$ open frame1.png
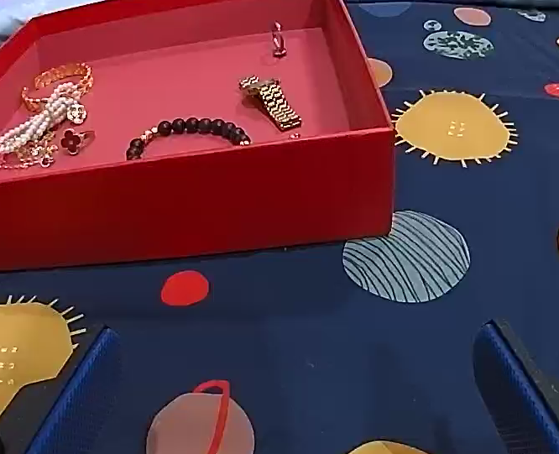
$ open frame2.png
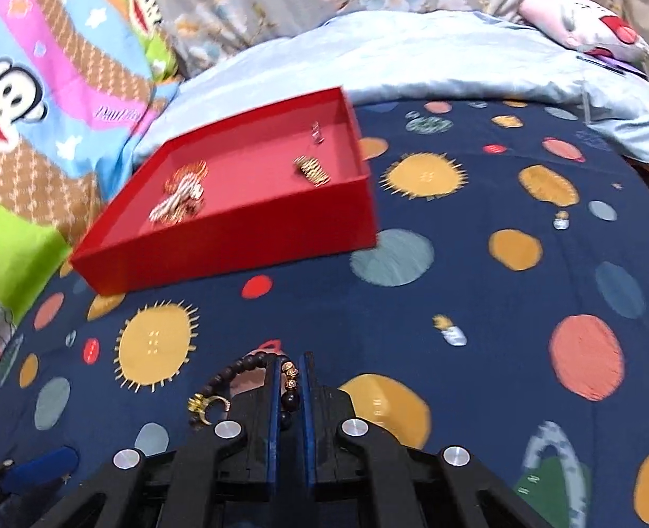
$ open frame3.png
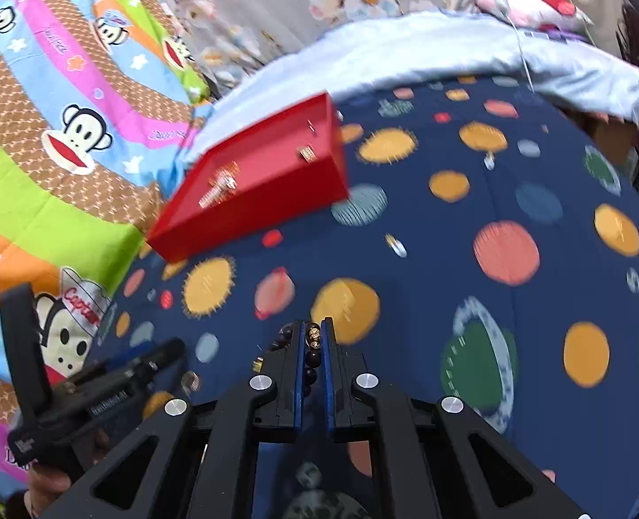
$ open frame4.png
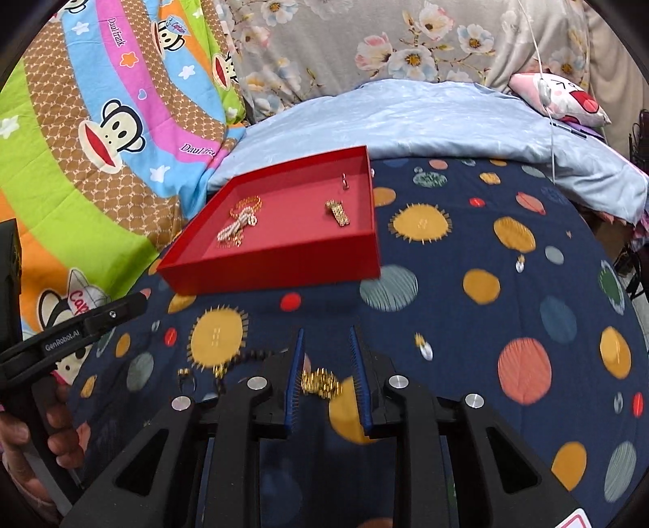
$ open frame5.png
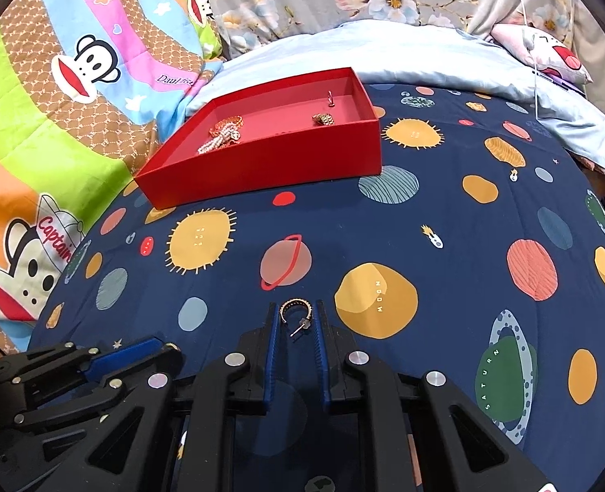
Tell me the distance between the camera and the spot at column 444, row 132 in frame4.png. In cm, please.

Close to 39 cm.

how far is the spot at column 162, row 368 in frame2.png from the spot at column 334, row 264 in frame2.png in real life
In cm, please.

approx 13 cm

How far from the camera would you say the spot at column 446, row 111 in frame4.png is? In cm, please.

It's about 54 cm away.

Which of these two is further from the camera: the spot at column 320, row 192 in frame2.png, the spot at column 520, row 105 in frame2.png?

The spot at column 520, row 105 in frame2.png, I'd say.

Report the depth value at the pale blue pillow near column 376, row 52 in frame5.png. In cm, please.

46 cm.

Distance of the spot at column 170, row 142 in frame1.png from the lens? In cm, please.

About 28 cm from the camera.

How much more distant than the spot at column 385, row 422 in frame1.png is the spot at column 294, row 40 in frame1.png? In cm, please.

About 21 cm further away.

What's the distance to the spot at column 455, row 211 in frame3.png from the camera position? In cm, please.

About 19 cm.

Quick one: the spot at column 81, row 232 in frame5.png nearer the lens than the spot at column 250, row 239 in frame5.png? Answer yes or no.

No

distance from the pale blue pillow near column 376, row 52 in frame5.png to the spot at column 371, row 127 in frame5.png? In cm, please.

50 cm or so.

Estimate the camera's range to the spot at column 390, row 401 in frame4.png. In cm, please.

Depth: 7 cm.

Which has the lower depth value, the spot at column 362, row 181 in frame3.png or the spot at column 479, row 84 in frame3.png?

The spot at column 362, row 181 in frame3.png, by the look of it.

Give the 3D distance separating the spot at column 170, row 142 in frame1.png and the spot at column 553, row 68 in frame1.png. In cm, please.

Somewhere around 25 cm.

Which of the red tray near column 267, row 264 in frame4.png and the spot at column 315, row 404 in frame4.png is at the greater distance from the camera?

The red tray near column 267, row 264 in frame4.png is the farther one.

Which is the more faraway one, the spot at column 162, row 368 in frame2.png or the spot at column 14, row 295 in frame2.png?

The spot at column 14, row 295 in frame2.png lies farther out.

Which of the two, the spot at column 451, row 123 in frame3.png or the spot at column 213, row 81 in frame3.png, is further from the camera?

The spot at column 213, row 81 in frame3.png is further away.

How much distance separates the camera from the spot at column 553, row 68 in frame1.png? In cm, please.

The spot at column 553, row 68 in frame1.png sits about 30 cm away.

